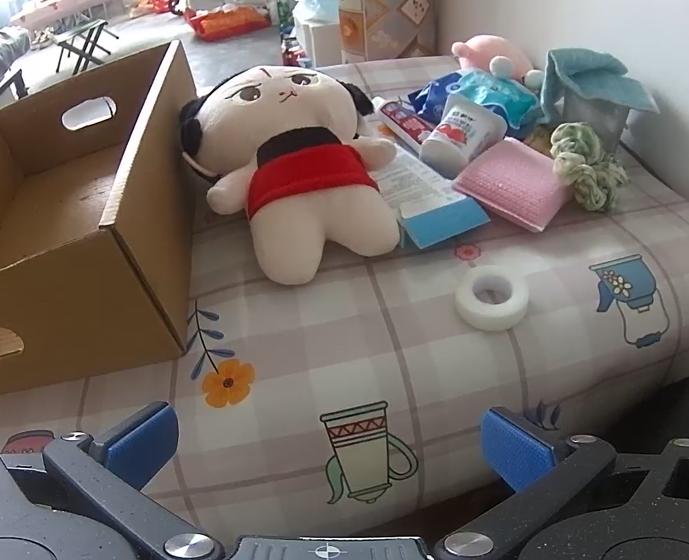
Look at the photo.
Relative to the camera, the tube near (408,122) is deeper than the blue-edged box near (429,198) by 94 mm.
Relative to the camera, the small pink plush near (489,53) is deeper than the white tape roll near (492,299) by 175 mm.
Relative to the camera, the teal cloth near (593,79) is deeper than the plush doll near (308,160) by 62 mm.
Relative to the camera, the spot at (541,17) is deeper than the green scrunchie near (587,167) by 224 mm.
